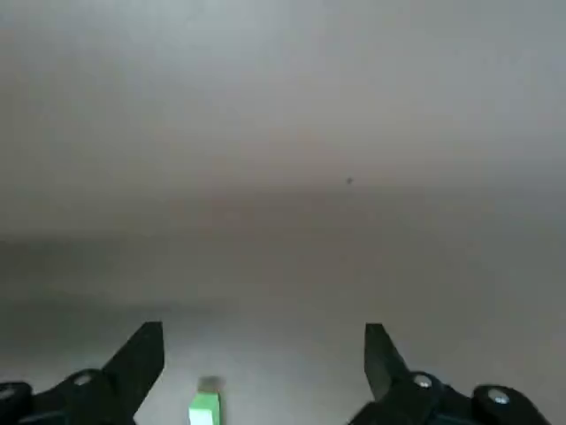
[request] How far back from the lens is the spot at pixel <231, 357> in cm?
[reply] That's 29.8 cm.
[request] Give the depth of the green cube at <204, 410> relative to the camera. Give it in cm.
[reply] It's about 29.3 cm away.
[request] closer to camera: the spot at pixel <109, 150> or the spot at pixel <238, 380>?
[reply] Pretty sure it's the spot at pixel <109, 150>.
[request] does the spot at pixel <337, 232> sit closer to the lens than the spot at pixel <492, 388> does
(Y/N)
[reply] N
[request] Tell me the distance from the viewpoint to the spot at pixel <302, 292>. Give it in cm.
[reply] I'd estimate 28.1 cm.
[request] Please report the distance between the lens and the spot at pixel <89, 227>. Give it in cm.
[reply] The spot at pixel <89, 227> sits about 27.2 cm away.
[request] If I drew a straight line from the spot at pixel <302, 292> to the green cube at <204, 410>, how long would it be in cm?
[reply] Looks like 13.4 cm.
[request] how far apart the spot at pixel <238, 380> and the spot at pixel <89, 227>
Give it in cm.
[reply] That's roughly 18.0 cm.
